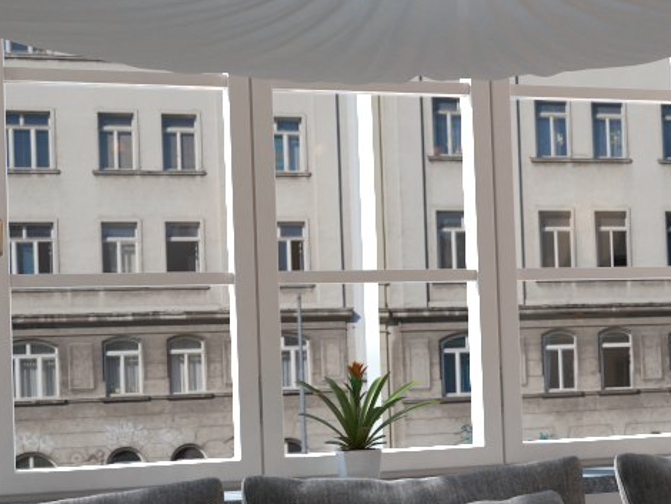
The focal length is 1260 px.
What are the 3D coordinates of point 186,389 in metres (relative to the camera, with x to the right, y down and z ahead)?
(-6.72, 6.23, 57.56)

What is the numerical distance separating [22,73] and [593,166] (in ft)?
167

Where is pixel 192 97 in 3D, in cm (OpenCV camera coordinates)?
(-645, -695, 5871)

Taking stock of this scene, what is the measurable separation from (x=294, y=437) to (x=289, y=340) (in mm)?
4384

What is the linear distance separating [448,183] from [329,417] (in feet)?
38.6

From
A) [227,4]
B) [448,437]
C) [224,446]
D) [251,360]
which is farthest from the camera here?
[224,446]

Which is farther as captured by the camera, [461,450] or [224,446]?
[224,446]

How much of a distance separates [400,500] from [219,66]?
1.63 metres

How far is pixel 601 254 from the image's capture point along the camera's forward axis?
52447 millimetres

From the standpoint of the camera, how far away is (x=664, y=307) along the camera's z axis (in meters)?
51.4

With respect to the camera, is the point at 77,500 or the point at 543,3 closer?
the point at 543,3

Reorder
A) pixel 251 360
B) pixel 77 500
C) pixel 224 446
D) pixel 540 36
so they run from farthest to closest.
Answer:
pixel 224 446 → pixel 251 360 → pixel 77 500 → pixel 540 36

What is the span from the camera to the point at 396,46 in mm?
1337

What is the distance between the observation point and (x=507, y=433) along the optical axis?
11.6 ft

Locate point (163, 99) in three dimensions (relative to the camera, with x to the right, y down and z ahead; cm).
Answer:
(-775, -688, 5881)

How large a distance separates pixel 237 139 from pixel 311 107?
180 ft

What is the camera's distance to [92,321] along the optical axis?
58260 millimetres

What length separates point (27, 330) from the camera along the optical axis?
58329 mm

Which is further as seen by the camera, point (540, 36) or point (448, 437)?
point (448, 437)

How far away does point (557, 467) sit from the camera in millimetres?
2966

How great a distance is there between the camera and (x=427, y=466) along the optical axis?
3.47 meters

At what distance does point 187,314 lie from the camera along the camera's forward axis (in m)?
58.0

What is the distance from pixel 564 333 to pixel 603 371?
2292 millimetres
